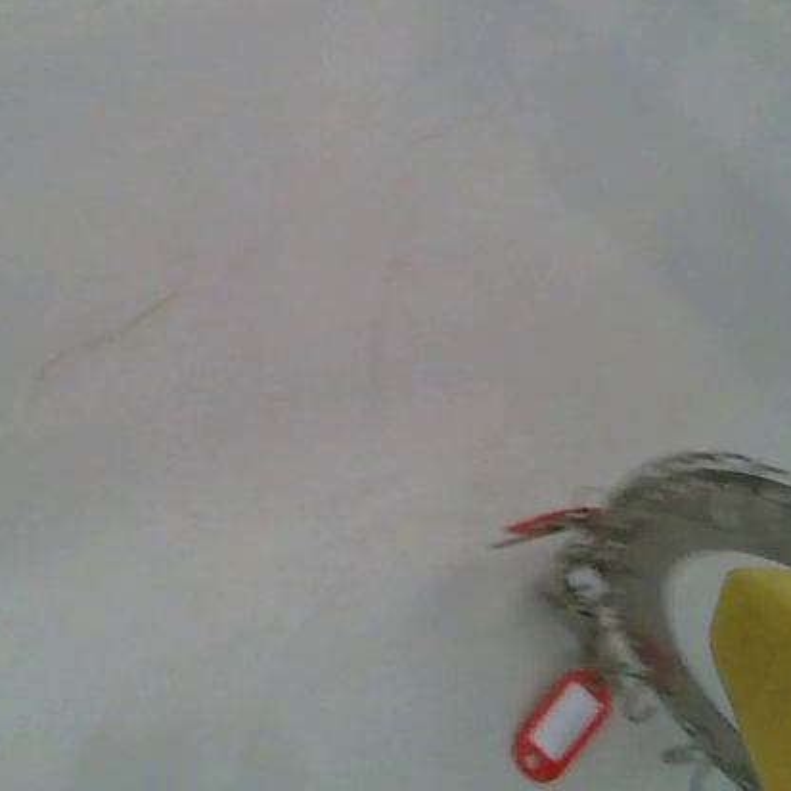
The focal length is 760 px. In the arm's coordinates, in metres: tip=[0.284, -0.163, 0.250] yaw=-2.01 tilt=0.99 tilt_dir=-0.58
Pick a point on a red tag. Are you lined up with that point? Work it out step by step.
Red tag: pixel (573, 709)
Where the gripper would land, going straight down: (210, 716)
Error right in the image ≈ 0.154 m
Error up in the image ≈ 0.003 m
Image right, in the arm's axes = (cos(yaw), sin(yaw)) = (cos(-2.01), sin(-2.01)) = (-0.425, -0.905)
Image up, in the arm's axes = (-sin(yaw), cos(yaw)) = (0.905, -0.425)
Move = error right × image right + error up × image up = 0.154 × (-0.425, -0.905) + 0.003 × (0.905, -0.425) = (-0.063, -0.141) m
Goal = tip + move = (0.284, -0.163) + (-0.063, -0.141) = (0.221, -0.304) m
Distance to move = √((-0.063)² + (-0.141)²) = 0.154 m
Lined up (within 0.02 m)? 0.154 ≥ 0.02, so no
